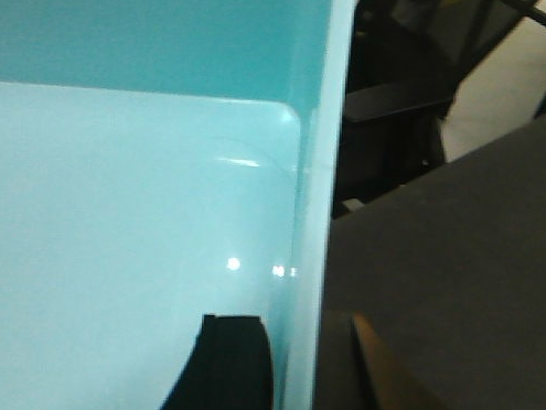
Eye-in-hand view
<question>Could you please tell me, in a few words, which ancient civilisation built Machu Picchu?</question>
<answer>The Inca civilisation</answer>
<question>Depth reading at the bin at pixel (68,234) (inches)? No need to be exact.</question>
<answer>Approx. 8 inches.</answer>
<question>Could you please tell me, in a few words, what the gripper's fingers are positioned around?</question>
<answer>The side of a light blue bin</answer>
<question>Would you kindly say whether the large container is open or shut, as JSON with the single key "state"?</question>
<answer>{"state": "open"}</answer>
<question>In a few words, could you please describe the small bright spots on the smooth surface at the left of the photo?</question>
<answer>White, shiny light reflections</answer>
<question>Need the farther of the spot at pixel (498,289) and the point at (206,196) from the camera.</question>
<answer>The spot at pixel (498,289).</answer>
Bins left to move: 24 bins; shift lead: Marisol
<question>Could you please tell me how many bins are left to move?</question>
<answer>There are 24 bins left to move.</answer>
